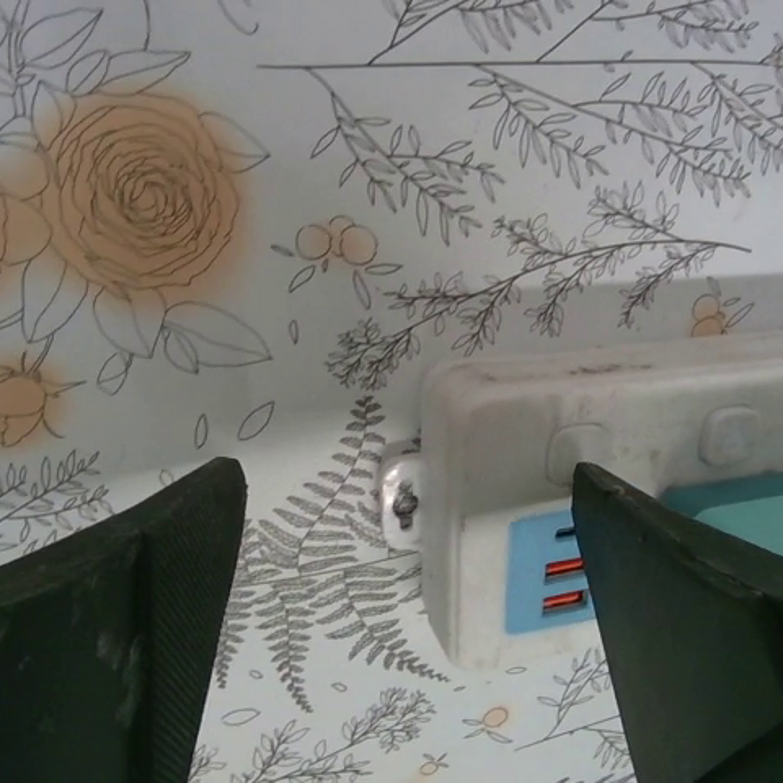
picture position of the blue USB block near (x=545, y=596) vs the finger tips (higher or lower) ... lower
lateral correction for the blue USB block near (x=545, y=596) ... right
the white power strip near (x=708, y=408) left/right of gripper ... right
